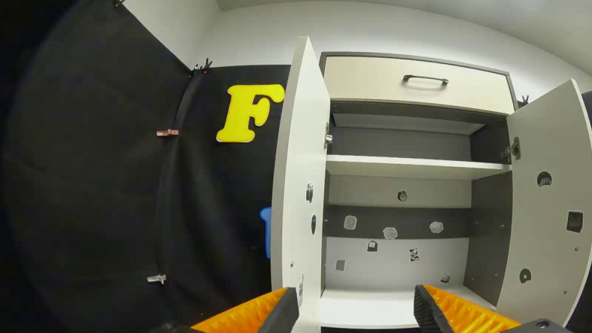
ok so the shoe cabinet at (412, 164) and pixel (198, 36), which one is further away from the camera in this shot -> pixel (198, 36)
Of pixel (335, 316) and pixel (482, 59), is the latter farther from the camera? Yes or no? -> yes
Pixel (335, 316) to the shoe cabinet at (412, 164), how far (inches)? -> 17.7
